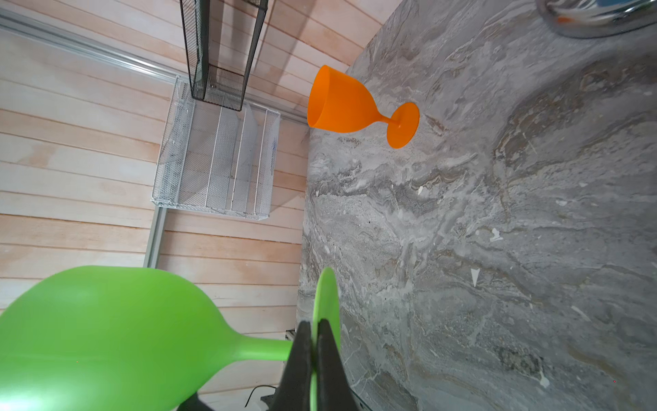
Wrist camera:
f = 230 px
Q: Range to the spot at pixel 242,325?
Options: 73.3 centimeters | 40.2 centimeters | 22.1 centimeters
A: 73.3 centimeters
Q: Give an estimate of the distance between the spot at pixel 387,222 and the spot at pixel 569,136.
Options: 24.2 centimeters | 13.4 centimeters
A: 24.2 centimeters
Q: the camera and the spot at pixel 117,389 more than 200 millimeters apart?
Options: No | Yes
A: No
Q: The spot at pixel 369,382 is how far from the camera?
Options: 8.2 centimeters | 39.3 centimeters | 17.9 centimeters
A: 39.3 centimeters
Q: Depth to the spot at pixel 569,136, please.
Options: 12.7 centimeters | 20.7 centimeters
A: 20.7 centimeters
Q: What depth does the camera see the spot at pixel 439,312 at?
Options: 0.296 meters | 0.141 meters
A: 0.296 meters
